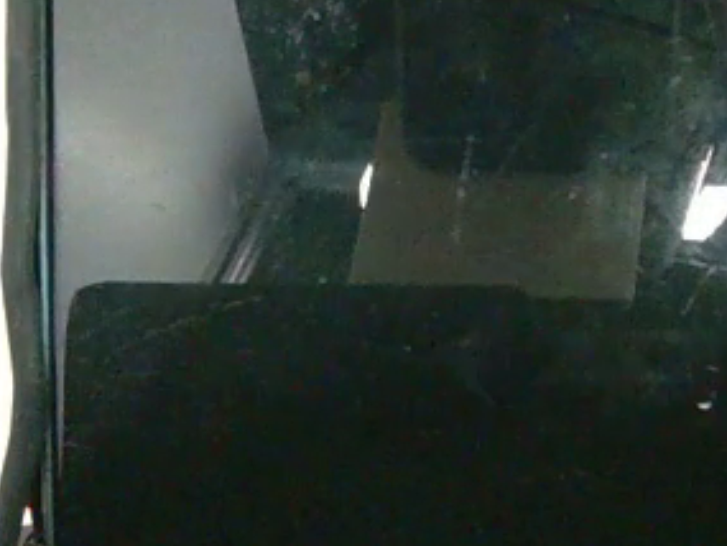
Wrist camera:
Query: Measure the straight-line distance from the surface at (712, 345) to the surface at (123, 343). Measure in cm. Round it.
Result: 5 cm
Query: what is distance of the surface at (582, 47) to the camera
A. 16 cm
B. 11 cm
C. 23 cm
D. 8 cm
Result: D. 8 cm
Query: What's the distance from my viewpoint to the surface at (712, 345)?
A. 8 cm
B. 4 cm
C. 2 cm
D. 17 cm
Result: A. 8 cm
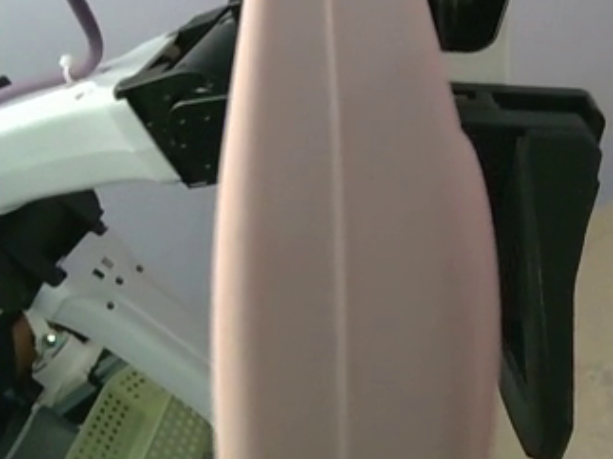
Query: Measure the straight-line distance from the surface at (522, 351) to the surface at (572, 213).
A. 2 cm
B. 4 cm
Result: B. 4 cm
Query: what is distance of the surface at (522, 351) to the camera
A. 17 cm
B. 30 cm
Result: A. 17 cm
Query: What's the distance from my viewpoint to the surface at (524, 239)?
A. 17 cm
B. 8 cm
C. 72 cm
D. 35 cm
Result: A. 17 cm
